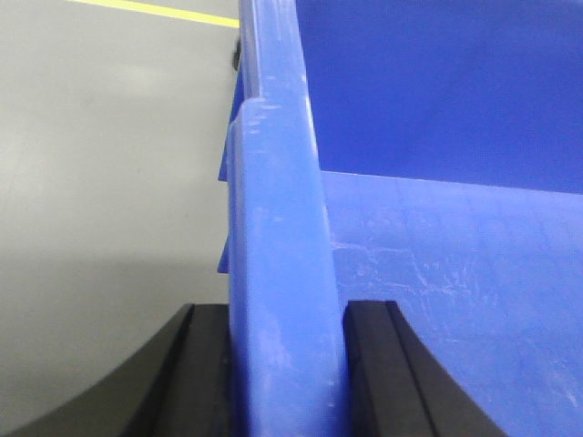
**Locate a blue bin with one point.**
437,272

